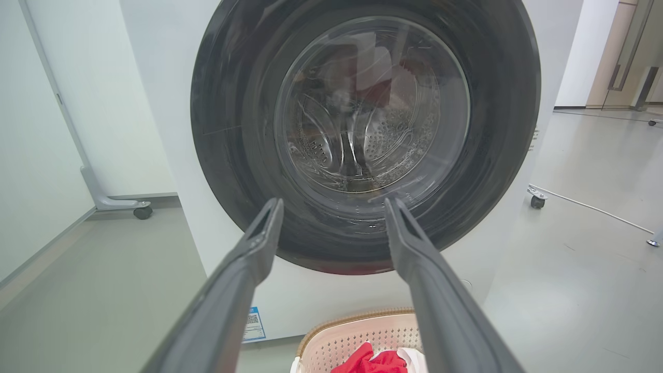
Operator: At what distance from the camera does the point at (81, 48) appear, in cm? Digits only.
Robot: 69.1
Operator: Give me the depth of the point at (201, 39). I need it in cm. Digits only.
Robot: 28.1
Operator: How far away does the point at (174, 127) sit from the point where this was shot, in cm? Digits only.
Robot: 32.5
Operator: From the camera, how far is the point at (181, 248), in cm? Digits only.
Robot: 86.9
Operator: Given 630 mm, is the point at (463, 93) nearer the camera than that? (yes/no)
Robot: yes
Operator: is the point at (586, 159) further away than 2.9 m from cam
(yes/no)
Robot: no
